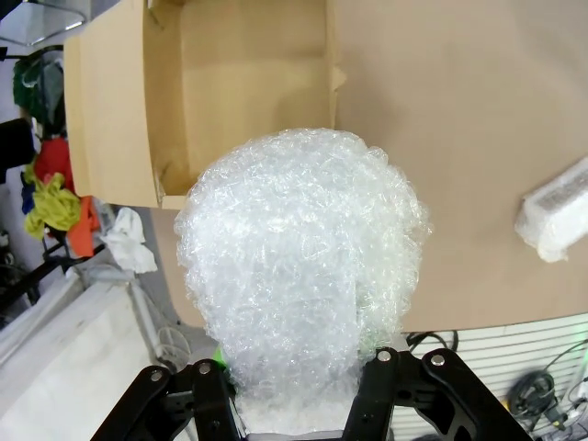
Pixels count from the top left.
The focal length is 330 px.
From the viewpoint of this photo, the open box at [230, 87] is 14.4 inches away.
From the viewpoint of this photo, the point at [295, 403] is 4.2 inches away.
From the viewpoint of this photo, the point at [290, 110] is 14.5 inches away.
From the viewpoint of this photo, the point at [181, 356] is 67.7 inches away.
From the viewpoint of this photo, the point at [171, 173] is 14.1 inches away.
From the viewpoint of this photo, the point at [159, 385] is 3.6 inches away.
